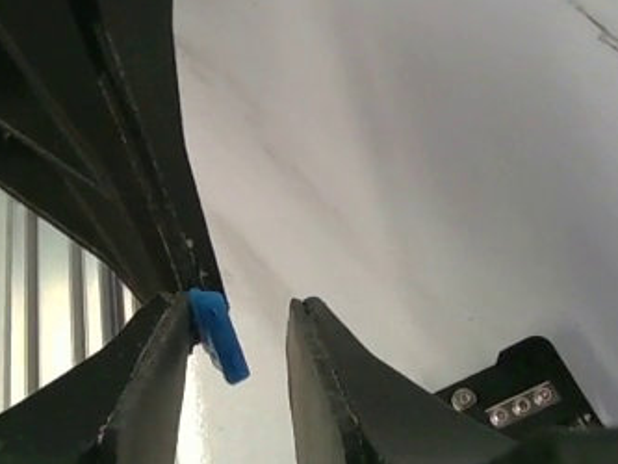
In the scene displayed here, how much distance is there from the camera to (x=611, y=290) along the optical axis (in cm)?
35.0

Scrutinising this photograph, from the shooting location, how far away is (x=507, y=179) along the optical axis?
38.3cm

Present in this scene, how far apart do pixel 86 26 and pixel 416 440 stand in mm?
107

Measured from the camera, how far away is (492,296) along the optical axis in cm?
36.0

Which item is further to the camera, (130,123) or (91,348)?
(91,348)

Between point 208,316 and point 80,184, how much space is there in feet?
0.134

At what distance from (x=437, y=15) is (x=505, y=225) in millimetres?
140

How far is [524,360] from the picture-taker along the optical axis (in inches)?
12.58

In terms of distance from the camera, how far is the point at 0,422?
0.258 ft

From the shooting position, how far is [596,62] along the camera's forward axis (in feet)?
1.311

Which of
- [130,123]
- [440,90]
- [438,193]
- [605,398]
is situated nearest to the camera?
[130,123]

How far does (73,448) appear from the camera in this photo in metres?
0.070

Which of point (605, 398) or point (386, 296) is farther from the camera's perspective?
point (386, 296)

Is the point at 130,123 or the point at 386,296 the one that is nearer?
the point at 130,123

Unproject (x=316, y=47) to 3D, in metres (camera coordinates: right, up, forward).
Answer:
(0.004, 0.113, 0.445)

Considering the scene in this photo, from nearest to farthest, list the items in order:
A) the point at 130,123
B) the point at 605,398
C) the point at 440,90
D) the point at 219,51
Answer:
the point at 130,123, the point at 605,398, the point at 440,90, the point at 219,51

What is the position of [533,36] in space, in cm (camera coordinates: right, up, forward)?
(12.4, 10.9, 41.5)

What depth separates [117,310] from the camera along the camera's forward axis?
398 millimetres

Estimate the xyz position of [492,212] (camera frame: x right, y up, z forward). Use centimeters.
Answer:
(9.2, 1.0, 37.8)

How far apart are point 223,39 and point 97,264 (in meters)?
0.166

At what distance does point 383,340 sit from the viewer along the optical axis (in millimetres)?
363

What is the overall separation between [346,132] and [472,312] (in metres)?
0.125

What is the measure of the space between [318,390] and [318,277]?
0.287 metres
